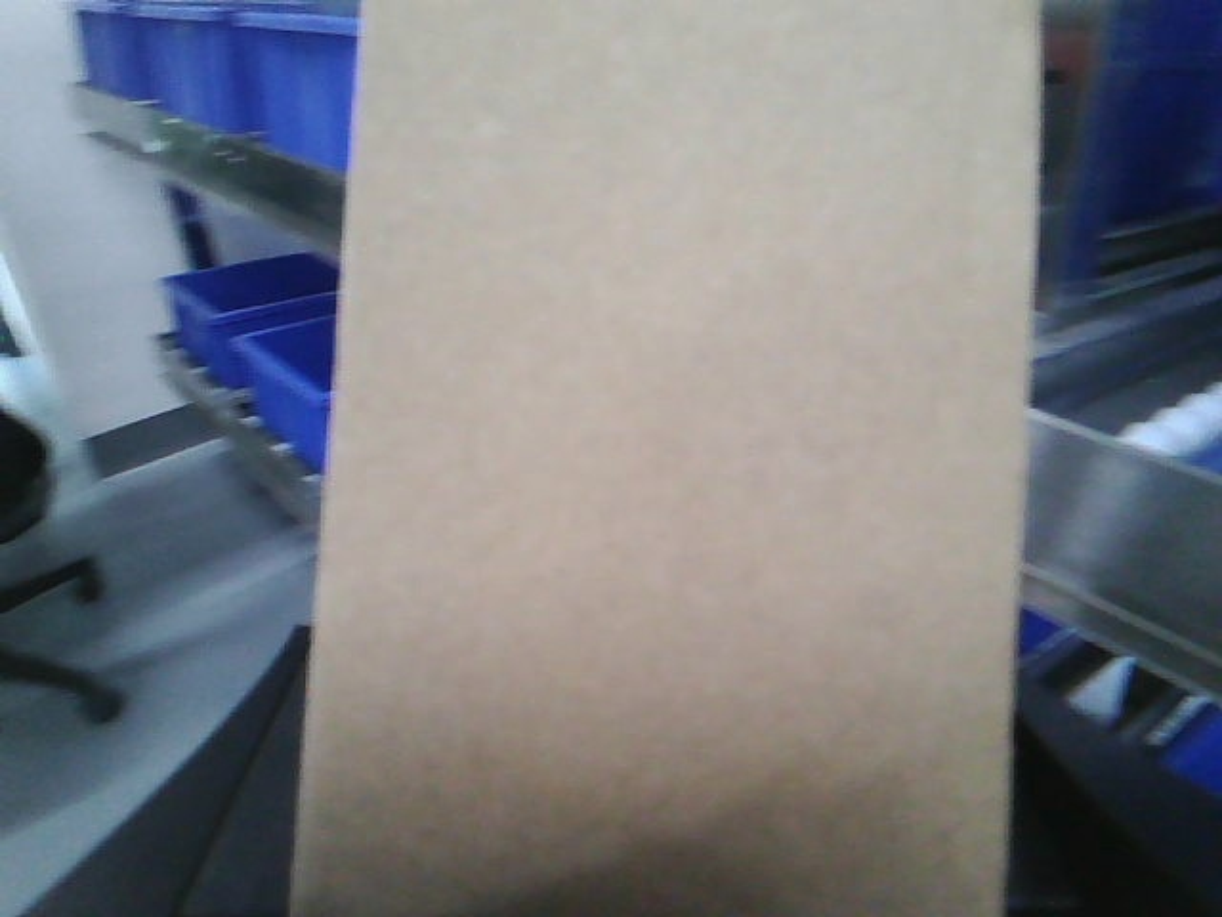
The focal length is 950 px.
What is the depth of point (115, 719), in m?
1.39
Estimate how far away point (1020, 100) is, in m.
0.08
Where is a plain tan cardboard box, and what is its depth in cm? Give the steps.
Pixel: (673, 533)
Endpoints: (335, 444), (1019, 474)
Size in pixels = √((1019 - 335)² + (474 - 444)²) = 685 px
True size ≈ 5.6 cm
Distance from the camera = focal length × true size / size in pixels = 950 × 5.6 / 685 = 7.8 cm
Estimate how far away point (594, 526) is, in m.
0.08
